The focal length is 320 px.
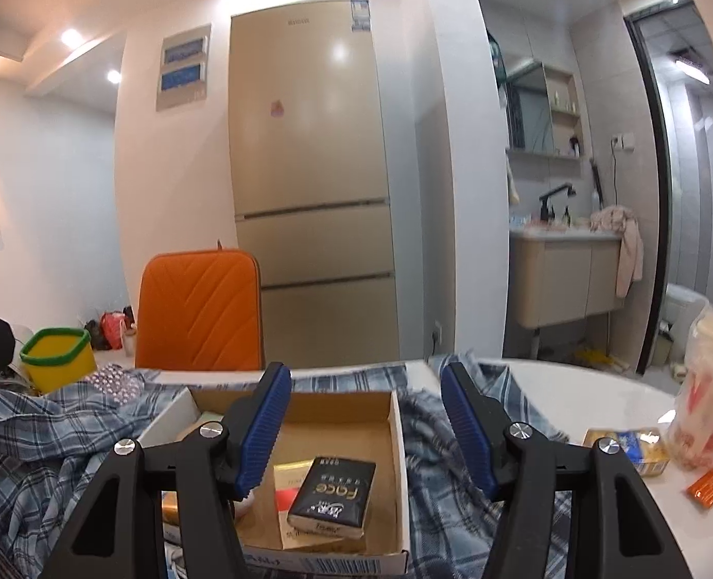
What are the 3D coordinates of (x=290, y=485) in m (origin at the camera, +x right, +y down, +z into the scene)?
(-0.053, 0.154, 0.211)

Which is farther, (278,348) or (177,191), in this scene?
(177,191)

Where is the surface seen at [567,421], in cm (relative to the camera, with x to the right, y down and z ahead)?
(22.8, 14.5, 26.7)

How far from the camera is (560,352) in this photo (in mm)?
1763

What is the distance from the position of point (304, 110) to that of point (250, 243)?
1.571ft

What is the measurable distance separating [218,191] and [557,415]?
62.52 inches

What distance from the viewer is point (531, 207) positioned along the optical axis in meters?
1.537

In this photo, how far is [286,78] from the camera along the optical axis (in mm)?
875

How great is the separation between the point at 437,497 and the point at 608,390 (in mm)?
275

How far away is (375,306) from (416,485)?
870mm

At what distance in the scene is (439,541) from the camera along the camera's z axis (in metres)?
0.165

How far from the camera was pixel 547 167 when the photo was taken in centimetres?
149.2

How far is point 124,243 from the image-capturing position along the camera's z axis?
143.8 cm

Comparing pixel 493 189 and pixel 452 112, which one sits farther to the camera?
pixel 493 189

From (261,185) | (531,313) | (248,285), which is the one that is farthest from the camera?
(531,313)

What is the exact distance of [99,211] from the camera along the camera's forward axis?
2323mm

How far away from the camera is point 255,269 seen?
488mm

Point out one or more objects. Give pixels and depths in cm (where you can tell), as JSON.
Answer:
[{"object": "orange sachet", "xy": [712, 487]}, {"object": "blue plaid shirt", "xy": [48, 433]}, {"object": "shallow cardboard box", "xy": [399, 433], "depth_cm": 24.0}, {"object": "black tissue pack", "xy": [333, 497], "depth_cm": 17.5}]
